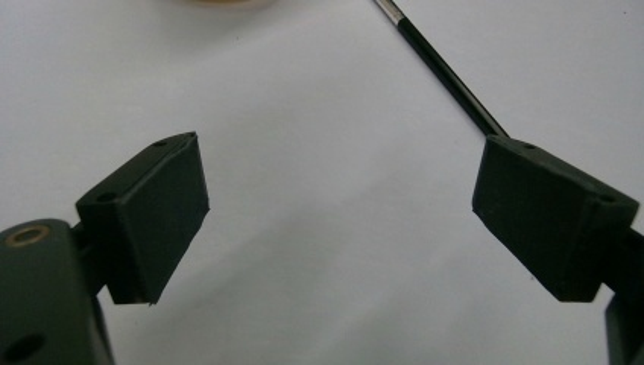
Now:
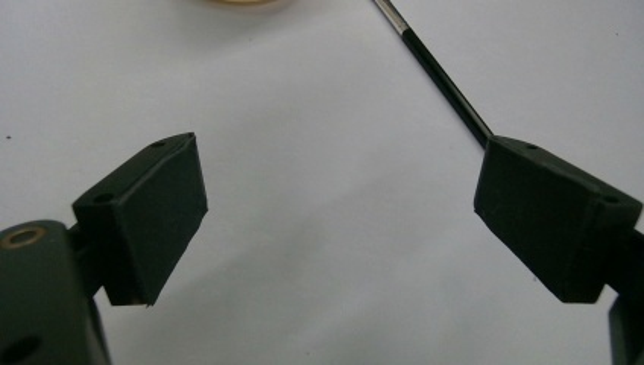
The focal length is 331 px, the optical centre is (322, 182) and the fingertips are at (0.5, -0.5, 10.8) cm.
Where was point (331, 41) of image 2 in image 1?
[323, 36]
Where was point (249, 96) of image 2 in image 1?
[240, 97]
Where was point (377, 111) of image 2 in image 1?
[375, 108]
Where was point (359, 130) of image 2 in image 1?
[357, 128]
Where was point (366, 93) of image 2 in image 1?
[363, 89]
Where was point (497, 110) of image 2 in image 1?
[502, 99]
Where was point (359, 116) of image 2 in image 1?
[356, 114]
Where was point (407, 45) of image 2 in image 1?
[403, 35]
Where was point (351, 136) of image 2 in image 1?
[349, 135]
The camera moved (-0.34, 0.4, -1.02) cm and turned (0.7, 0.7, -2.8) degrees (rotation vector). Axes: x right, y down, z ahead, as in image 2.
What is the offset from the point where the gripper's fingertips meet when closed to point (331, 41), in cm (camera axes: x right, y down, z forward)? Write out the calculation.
In image 1: (323, 36)
Lens distortion: small
Without the rotation = (323, 36) rotated by (-0.7, -0.7, 2.8) degrees = (326, 41)
Disparity in x = 326 − 331 = -5 px, too small to triangulate
Depth by eye ≈ 20.3 cm
Right of the camera = (x − centre x) × depth / focal length = (331 − 322) × 20.3 / 331 = 0.6 cm
Down from the camera = (y − centre y) × depth / focal length = (41 − 182) × 20.3 / 331 = -8.6 cm
From the fingertips = (right, down, depth) − fingertips = (0.6, -8.6, 20.3) − (0.5, -0.5, 10.8) = (0.1, -8.1, 9.5) cm
Would the fingertips close on that exact spot? no
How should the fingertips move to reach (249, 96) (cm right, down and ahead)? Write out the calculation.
In image 1: (240, 97)
Lens distortion: small
Without the rotation = (240, 97) rotated by (-0.7, -0.7, 2.8) degrees = (240, 97)
Disparity in x = 240 − 249 = -9 px, too small to triangulate
Depth by eye ≈ 17.7 cm
Right of the camera = (x − centre x) × depth / focal length = (249 − 322) × 17.7 / 331 = -3.9 cm
Down from the camera = (y − centre y) × depth / focal length = (96 − 182) × 17.7 / 331 = -4.6 cm
From the fingertips = (right, down, depth) − fingertips = (-3.9, -4.6, 17.7) − (0.5, -0.5, 10.8) = (-4.4, -4.1, 6.9) cm
Would the fingertips close on that exact spot? no
